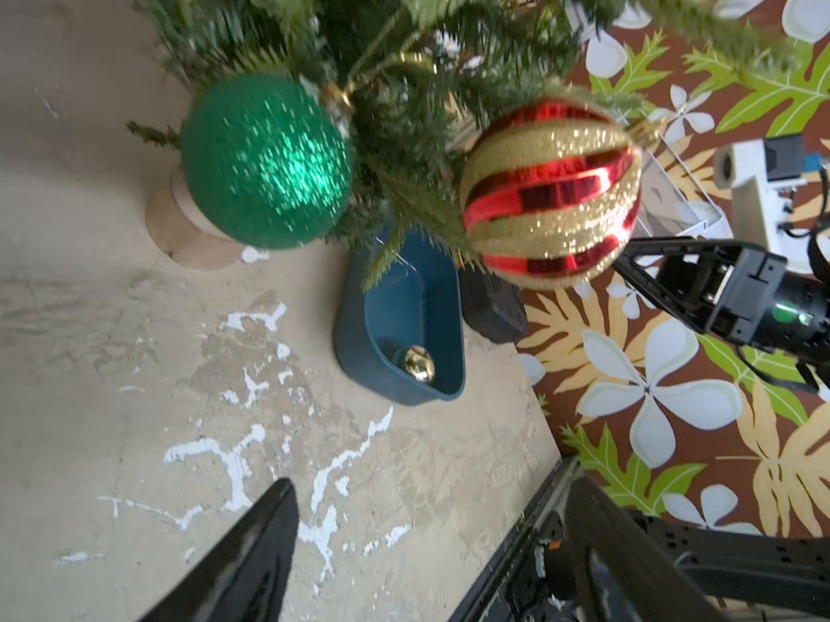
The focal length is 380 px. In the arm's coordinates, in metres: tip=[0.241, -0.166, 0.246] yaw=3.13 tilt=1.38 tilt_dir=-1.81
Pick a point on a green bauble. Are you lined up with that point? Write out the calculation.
Green bauble: at (263, 149)
Going straight down, the gripper lands at: (110, 610)
Error right in the picture ≈ -0.074 m (as if seen from straight overhead; perspective puts the point's pixel right of the landing spot)
Error up in the picture ≈ 0.077 m
Picture right, in the arm's axes = (cos(yaw), sin(yaw)) = (cos(3.13), sin(3.13)) = (-1.000, 0.012)
Picture up, in the arm's axes = (-sin(yaw), cos(yaw)) = (-0.012, -1.000)
Move = error right * picture right + error up * picture up = -0.074 * (-1.000, 0.012) + 0.077 * (-0.012, -1.000) = (0.073, -0.078) m
Target = tip + move = (0.241, -0.166) + (0.073, -0.078) = (0.314, -0.244) m
Distance to move = sqrt(0.073^2 + (-0.078)^2) = 0.107 m
Lined up (within 0.02 m)? 0.107 >= 0.02, so no
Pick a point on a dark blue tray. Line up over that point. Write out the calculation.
Dark blue tray: at (409, 312)
Going straight down, the gripper lands at: (110, 610)
Error right in the picture ≈ 0.195 m
Error up in the picture ≈ 0.333 m
Picture right, in the arm's axes = (cos(yaw), sin(yaw)) = (cos(3.13), sin(3.13)) = (-1.000, 0.012)
Picture up, in the arm's axes = (-sin(yaw), cos(yaw)) = (-0.012, -1.000)
Move = error right * picture right + error up * picture up = 0.195 * (-1.000, 0.012) + 0.333 * (-0.012, -1.000) = (-0.199, -0.331) m
Target = tip + move = (0.241, -0.166) + (-0.199, -0.331) = (0.042, -0.497) m
Distance to move = sqrt((-0.199)^2 + (-0.331)^2) = 0.386 m
Lined up before moving (within 0.02 m)? 0.386 >= 0.02, so no
